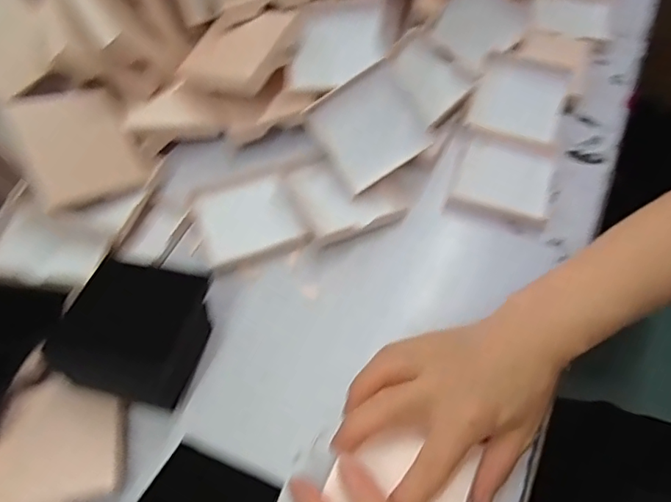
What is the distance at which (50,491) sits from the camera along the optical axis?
0.320 metres

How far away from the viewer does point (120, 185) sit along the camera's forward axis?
40.3 cm

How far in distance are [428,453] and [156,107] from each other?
335mm

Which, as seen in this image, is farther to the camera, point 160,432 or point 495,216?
point 495,216

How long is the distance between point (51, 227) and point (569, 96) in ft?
1.453

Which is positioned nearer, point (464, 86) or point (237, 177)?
point (237, 177)

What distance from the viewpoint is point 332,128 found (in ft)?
1.382

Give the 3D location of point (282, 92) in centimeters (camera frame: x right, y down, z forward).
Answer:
(-4.4, -13.3, 43.7)

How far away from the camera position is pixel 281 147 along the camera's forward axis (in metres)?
0.435

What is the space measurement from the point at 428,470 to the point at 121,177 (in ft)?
0.979

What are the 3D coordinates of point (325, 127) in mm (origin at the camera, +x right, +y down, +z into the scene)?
(-8, -99, 421)

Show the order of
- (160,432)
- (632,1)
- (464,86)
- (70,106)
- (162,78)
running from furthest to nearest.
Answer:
1. (632,1)
2. (464,86)
3. (162,78)
4. (70,106)
5. (160,432)

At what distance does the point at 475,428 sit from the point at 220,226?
0.242 meters

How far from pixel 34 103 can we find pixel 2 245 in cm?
10.2

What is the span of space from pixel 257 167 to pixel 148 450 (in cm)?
22.5

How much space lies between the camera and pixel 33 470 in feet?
1.045

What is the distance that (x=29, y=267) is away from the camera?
1.212ft

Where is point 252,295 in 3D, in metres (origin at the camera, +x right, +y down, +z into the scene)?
(-0.062, 0.033, 0.398)

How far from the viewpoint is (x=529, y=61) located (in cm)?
48.3

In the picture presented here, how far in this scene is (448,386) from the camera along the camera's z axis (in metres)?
0.312

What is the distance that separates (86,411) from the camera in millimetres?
338

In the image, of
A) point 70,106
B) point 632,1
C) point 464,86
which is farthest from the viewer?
point 632,1

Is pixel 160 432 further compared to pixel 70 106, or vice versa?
pixel 70 106
